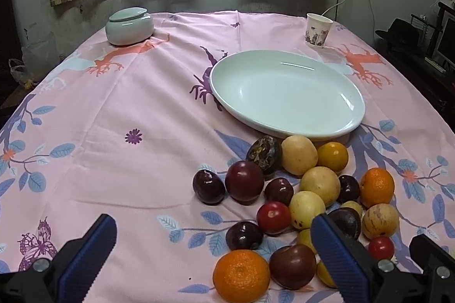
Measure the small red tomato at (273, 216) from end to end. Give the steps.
True size: about 3.1 cm
Edges: (261, 229), (286, 205)
Size in the image = sqrt((286 - 261)^2 + (229 - 205)^2) = 35 px
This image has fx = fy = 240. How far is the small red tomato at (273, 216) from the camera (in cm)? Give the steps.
Depth = focal length * true size / size in the image = 240 * 3.1 / 35 = 21.3 cm
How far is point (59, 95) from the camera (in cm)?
39.0
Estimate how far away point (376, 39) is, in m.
1.14
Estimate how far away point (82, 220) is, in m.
0.22
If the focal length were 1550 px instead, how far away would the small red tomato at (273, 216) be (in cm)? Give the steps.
Depth = focal length * true size / size in the image = 1550 * 3.1 / 35 = 137.3 cm
